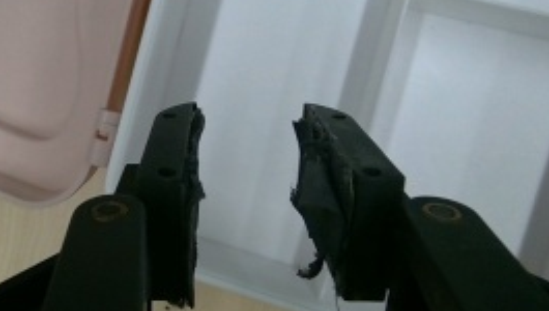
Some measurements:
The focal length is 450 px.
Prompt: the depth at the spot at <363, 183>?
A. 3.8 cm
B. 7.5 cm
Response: B.

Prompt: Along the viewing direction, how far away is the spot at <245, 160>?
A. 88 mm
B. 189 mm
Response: B.

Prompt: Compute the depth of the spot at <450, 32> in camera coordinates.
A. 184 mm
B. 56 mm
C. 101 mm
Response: A.

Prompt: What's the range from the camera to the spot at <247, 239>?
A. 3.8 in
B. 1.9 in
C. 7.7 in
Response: C.

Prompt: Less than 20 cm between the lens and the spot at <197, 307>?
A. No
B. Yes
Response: A.

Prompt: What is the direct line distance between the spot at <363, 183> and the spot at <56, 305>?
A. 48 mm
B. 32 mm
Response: A.

